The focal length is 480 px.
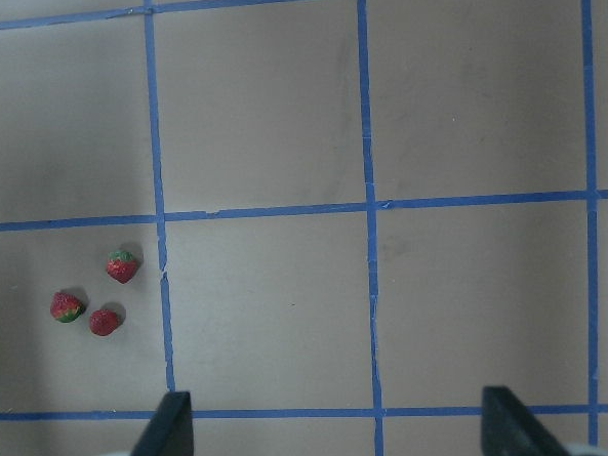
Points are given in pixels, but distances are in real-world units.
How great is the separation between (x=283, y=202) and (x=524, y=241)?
26.6cm

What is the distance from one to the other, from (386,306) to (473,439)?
0.177 meters

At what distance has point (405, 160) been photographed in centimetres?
52.3

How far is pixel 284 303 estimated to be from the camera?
543mm

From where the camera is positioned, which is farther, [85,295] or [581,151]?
[85,295]

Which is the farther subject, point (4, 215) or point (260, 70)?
point (4, 215)

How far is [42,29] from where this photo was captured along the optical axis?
548mm

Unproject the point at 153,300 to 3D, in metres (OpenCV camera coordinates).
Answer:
(-0.176, 0.085, 0.554)

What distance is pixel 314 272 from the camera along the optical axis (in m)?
0.538

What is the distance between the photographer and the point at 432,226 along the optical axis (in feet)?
1.722

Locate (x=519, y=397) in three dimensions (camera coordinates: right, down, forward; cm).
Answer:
(23.7, 18.7, 52.6)

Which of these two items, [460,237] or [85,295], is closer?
[460,237]

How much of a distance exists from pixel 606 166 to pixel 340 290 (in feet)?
1.021

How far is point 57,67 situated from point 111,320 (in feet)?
0.986

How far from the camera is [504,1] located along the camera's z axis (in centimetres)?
50.6

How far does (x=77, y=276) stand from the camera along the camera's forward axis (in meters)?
0.560

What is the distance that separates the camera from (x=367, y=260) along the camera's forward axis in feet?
1.747

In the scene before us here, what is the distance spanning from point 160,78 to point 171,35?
1.95 inches

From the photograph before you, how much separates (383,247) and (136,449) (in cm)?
43.8

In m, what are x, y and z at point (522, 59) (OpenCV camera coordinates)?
(0.232, -0.179, 0.507)

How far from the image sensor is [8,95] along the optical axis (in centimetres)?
55.6
